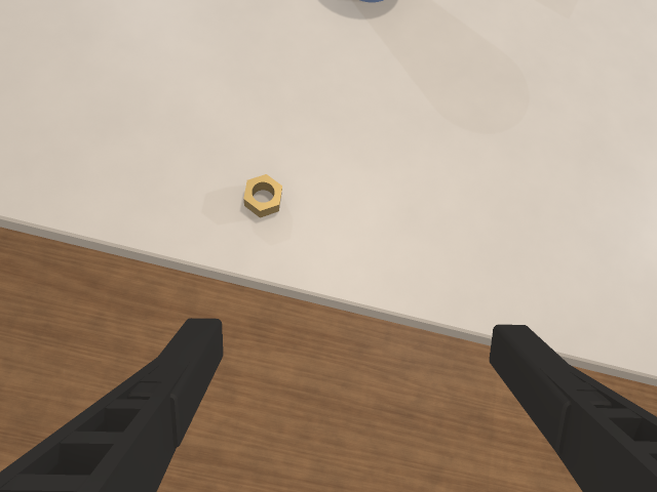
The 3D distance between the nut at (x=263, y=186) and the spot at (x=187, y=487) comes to 104.6 centimeters.
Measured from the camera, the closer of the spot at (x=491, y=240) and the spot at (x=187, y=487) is the spot at (x=491, y=240).
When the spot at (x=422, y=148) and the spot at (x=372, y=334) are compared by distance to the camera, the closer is the spot at (x=422, y=148).
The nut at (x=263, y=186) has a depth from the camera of 30.6 centimeters.
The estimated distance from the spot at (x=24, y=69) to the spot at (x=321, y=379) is 103.4 centimeters.
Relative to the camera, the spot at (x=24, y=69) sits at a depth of 31.4 centimeters.
